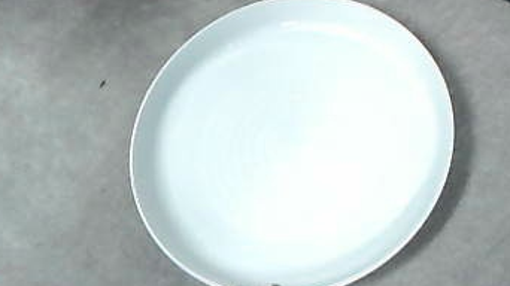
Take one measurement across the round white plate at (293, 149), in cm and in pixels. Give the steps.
Actual size ≈ 18.4 cm
Edge pixels: (131, 145), (452, 145)
Size in pixels = 452 - 131 = 321 px
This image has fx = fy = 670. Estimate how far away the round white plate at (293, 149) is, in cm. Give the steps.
Distance from the camera = focal length · actual size / size in pixels = 670 · 18.4 / 321 = 38.4 cm
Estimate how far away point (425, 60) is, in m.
0.38
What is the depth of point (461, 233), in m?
0.35
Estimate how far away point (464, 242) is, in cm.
34.6
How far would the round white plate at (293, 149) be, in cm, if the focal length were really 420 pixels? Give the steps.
Distance from the camera = focal length · actual size / size in pixels = 420 · 18.4 / 321 = 24.1 cm
